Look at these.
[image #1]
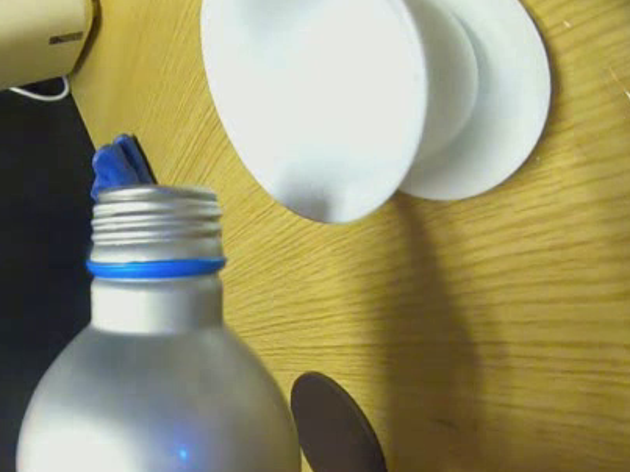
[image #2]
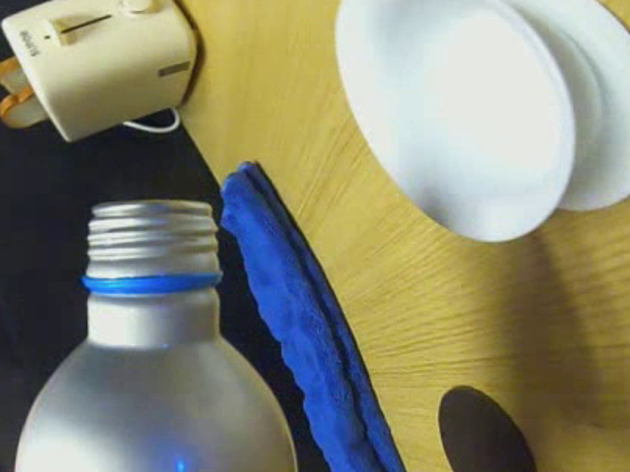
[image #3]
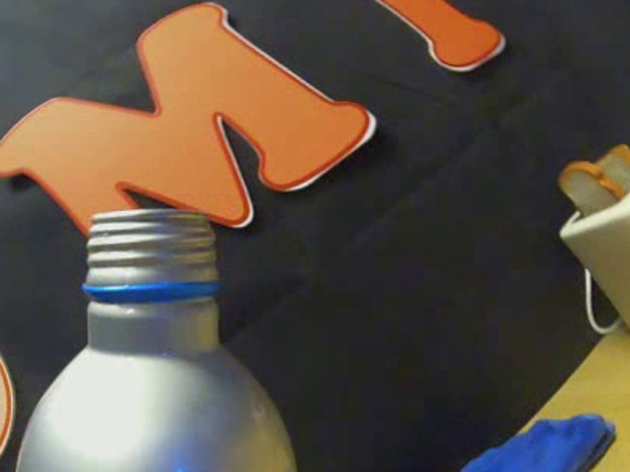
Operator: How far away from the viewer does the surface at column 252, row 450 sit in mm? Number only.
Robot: 87
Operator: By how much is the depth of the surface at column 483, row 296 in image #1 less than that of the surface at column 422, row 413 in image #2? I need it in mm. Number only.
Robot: 163
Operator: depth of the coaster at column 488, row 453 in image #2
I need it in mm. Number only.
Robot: 249
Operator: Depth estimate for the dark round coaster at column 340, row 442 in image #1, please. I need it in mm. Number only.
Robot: 252
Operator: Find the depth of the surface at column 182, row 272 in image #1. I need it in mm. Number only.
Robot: 88
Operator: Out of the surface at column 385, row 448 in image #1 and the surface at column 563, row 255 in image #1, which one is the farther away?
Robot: surface at column 385, row 448 in image #1
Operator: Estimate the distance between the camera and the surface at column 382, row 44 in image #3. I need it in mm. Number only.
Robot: 615
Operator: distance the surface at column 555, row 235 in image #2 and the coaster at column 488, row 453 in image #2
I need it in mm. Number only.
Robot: 156
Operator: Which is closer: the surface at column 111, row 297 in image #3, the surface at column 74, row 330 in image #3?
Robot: surface at column 111, row 297 in image #3
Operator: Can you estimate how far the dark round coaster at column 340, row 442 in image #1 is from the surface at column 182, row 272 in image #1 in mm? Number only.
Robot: 206
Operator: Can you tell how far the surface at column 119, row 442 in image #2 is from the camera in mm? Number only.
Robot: 75
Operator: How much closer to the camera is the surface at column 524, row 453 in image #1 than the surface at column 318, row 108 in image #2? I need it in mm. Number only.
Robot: 163
